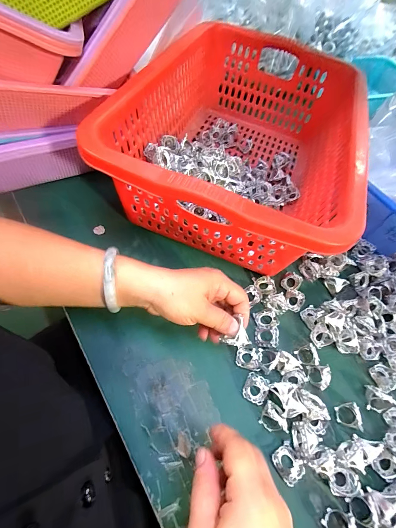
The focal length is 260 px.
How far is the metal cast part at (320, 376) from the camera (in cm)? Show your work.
Endpoints: (321, 365), (321, 390)
Real size: about 3.0 cm
Size in the image = 390 - 365 = 25 px
Distance = focal length * real size / size in the image = 260 * 3.0 / 25 = 31.2 cm
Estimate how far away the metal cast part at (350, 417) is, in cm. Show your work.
Endpoints: (350, 401), (350, 428)
Real size: about 2.9 cm
Size in the image = 428 - 401 = 27 px
Distance = focal length * real size / size in the image = 260 * 2.9 / 27 = 27.9 cm
